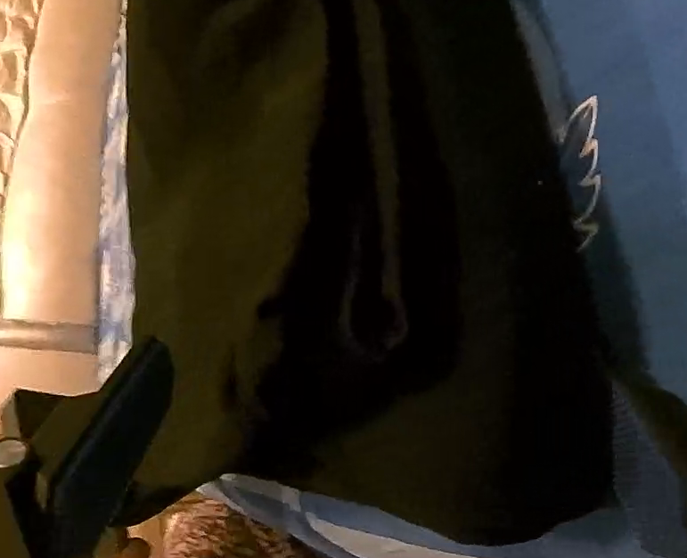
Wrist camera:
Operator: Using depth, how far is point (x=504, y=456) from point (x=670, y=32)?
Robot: approx 9.0 cm
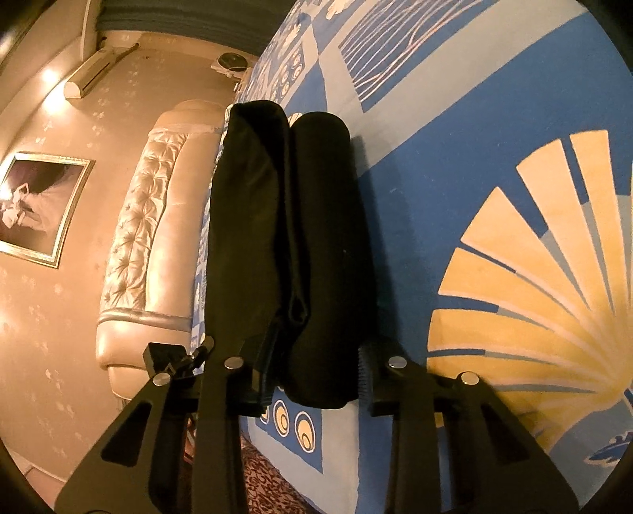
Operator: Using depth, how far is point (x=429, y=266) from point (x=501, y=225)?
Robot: approx 3.7 cm
